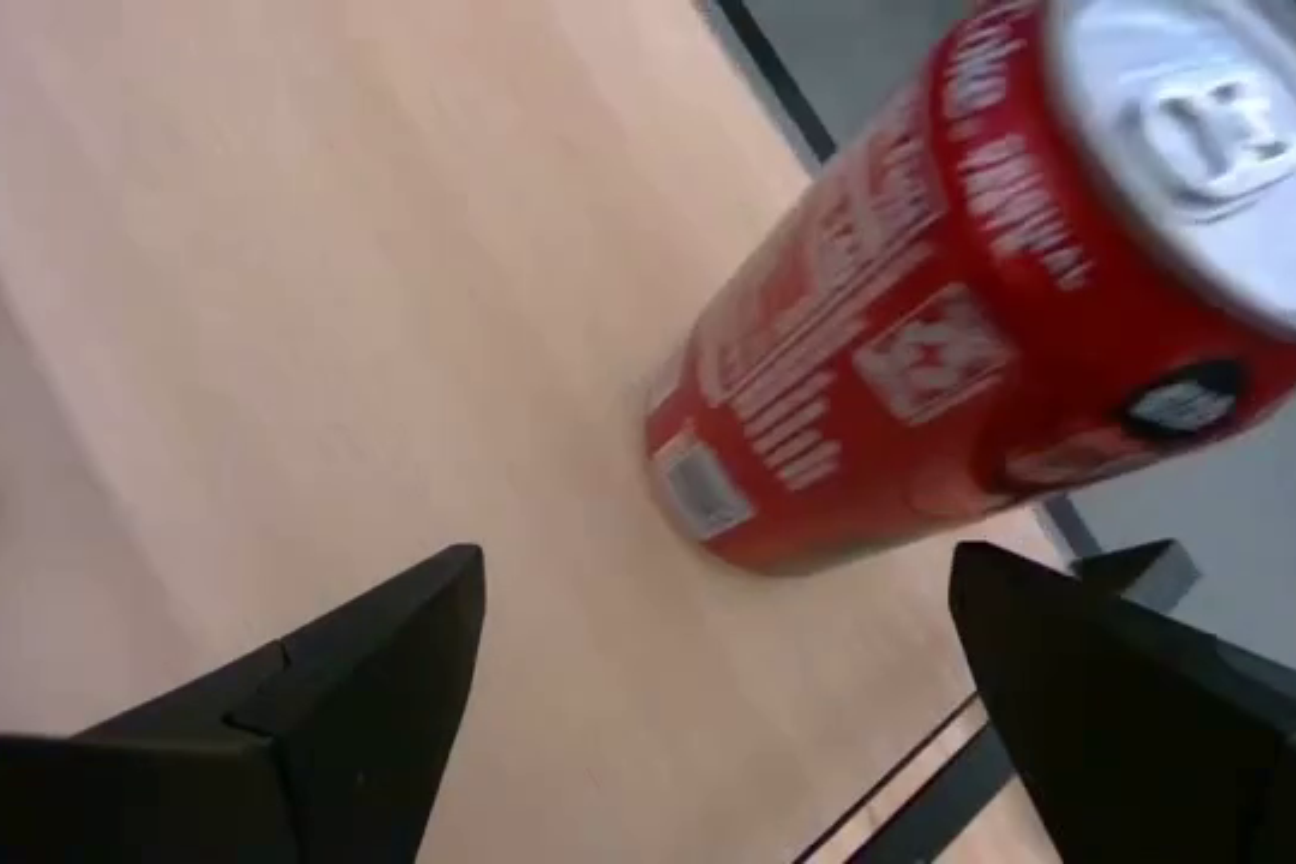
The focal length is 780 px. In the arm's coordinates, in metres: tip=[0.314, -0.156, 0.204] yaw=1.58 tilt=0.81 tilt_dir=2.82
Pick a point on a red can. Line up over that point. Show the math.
Red can: at (1069, 272)
Going straight down, the gripper lands at: (603, 633)
Gap right in the picture ≈ 0.028 m
Gap up in the picture ≈ 0.030 m
Picture right, in the arm's axes = (cos(yaw), sin(yaw)) = (cos(1.58), sin(1.58)) = (-0.009, 1.000)
Picture up, in the arm's axes = (-sin(yaw), cos(yaw)) = (-1.000, -0.009)
Move = gap right × picture right + gap up × picture up = 0.028 × (-0.009, 1.000) + 0.030 × (-1.000, -0.009) = (-0.030, 0.028) m
Goal = tip + move = (0.314, -0.156) + (-0.030, 0.028) = (0.284, -0.128) m
Distance to move = √((-0.030)² + 0.028²) = 0.041 m
Already lined up (within 0.02 m)? 0.041 ≥ 0.02, so no
